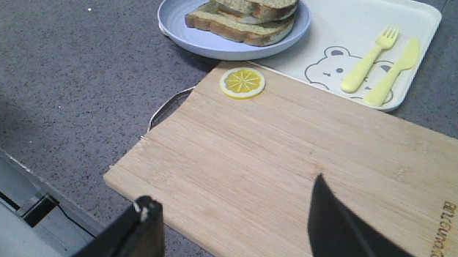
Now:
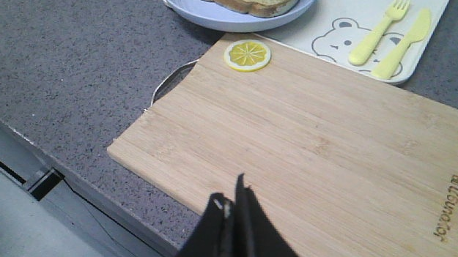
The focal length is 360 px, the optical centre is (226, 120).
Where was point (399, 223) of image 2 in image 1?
hidden
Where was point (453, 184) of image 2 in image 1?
[446, 211]
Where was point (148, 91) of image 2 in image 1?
[145, 118]
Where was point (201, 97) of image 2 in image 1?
[197, 124]
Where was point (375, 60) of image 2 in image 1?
[366, 87]
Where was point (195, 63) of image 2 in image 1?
[191, 90]
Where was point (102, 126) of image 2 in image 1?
[99, 153]
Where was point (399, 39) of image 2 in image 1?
[390, 67]
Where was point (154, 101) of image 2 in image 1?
[151, 128]
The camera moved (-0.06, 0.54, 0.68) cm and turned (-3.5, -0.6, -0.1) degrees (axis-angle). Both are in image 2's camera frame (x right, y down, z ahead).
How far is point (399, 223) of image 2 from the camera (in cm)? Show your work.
In image 1: hidden, so can't triangulate
Depth: about 30.9 cm
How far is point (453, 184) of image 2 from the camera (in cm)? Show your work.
In image 1: (446, 211)
Lens distortion: small
Corrected for the turn = (446, 211) rotated by (3.5, 0.6, 0.1) degrees = (448, 189)
Parallax in x = 448 - 453 = -5 px, too small to triangulate
Depth: about 32.8 cm
